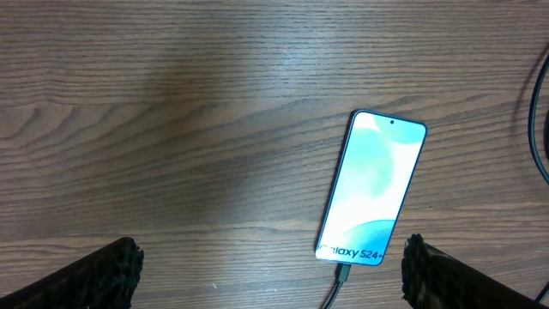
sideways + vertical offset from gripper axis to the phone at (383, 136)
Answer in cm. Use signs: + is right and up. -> [10.2, -2.7]
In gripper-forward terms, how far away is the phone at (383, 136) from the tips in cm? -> 17.1
